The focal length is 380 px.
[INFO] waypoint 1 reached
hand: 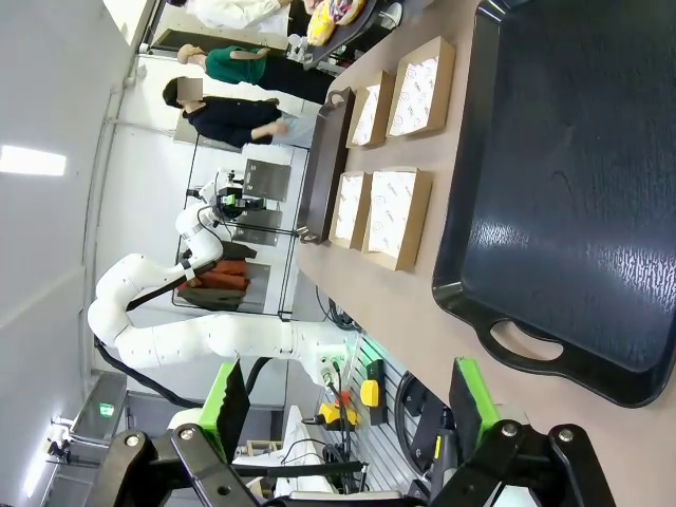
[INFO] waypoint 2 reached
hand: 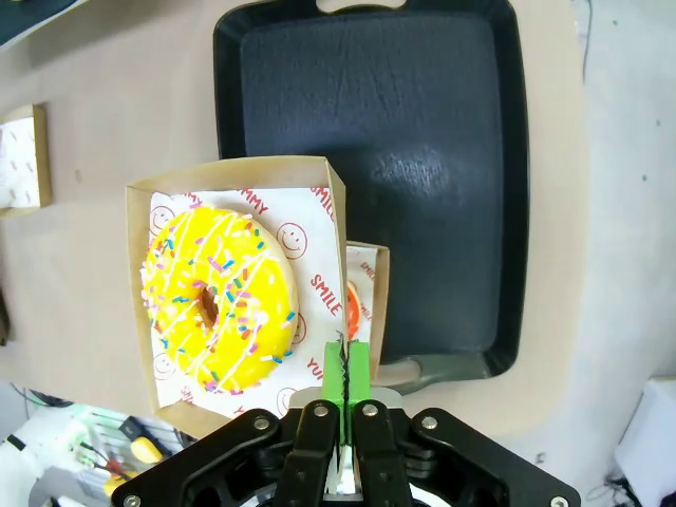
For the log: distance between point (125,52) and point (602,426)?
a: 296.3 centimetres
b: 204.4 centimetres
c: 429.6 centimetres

b

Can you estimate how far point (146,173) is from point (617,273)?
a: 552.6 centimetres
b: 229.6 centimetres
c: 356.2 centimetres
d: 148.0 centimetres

d

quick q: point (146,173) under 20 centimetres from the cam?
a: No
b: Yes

a

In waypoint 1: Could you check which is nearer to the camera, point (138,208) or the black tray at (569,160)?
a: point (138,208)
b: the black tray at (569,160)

b

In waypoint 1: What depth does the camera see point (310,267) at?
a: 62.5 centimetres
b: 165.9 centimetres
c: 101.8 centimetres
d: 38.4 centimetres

c

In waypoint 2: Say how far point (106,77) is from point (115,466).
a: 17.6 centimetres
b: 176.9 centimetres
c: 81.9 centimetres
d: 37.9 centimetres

c

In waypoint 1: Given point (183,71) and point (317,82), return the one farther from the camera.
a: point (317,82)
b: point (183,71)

b

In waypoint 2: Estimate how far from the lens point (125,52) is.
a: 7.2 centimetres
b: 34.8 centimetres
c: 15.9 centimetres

b

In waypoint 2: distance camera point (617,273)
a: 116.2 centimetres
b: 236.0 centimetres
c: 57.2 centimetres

a

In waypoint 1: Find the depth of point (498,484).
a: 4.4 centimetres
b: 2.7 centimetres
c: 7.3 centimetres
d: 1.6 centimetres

c

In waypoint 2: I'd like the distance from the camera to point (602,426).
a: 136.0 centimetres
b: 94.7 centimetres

a

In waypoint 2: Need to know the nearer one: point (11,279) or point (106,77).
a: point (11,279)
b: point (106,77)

b

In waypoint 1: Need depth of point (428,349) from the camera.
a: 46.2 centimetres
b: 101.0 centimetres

a

